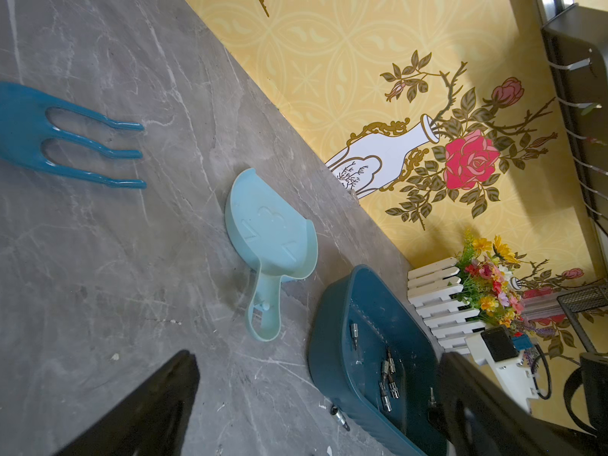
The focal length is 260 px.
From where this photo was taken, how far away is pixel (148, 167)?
25.4 cm
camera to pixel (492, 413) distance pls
6.7 cm
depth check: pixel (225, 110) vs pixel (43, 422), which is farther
pixel (225, 110)
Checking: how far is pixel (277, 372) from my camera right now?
27.4 cm
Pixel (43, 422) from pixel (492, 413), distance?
22.5 cm
